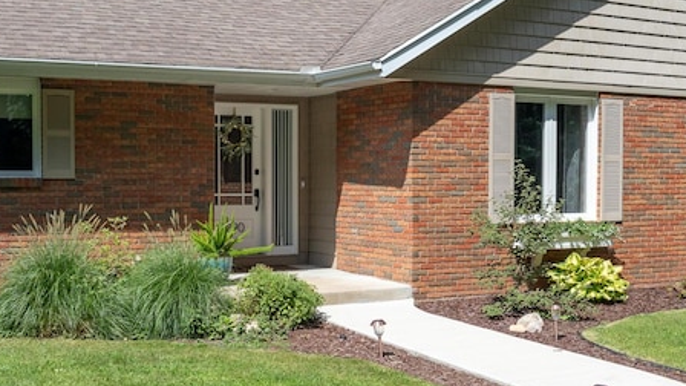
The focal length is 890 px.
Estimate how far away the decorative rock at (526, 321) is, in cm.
948.4
